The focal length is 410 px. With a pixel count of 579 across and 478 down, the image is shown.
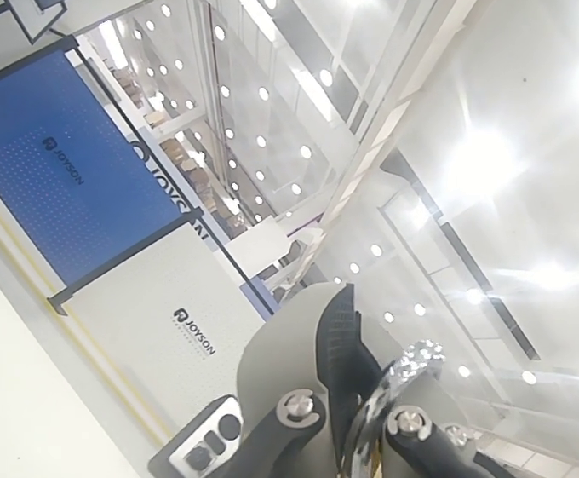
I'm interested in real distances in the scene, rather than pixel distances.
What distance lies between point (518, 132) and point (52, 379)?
198.72 inches

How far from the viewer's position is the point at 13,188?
298.5 cm

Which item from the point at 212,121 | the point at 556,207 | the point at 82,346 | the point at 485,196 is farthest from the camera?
the point at 212,121

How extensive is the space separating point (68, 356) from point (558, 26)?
4.805 meters

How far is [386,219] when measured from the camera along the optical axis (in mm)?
7329

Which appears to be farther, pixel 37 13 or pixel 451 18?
pixel 451 18

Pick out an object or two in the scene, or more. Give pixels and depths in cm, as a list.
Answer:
- blue partition panel (65,170): 301.8 cm

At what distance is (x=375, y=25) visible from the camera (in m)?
5.434

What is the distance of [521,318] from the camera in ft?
18.012

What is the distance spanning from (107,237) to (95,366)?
86.2 cm

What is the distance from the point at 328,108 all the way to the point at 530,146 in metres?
3.371

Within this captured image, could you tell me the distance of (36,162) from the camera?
9.895 ft

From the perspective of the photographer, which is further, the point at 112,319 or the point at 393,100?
the point at 393,100

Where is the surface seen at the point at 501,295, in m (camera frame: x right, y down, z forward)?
(3.159, 0.781, 5.668)

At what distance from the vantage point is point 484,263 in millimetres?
5707

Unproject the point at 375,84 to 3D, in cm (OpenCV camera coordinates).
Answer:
(117.8, -207.1, 584.2)

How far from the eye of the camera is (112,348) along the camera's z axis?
286.9cm

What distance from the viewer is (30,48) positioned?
10.222ft
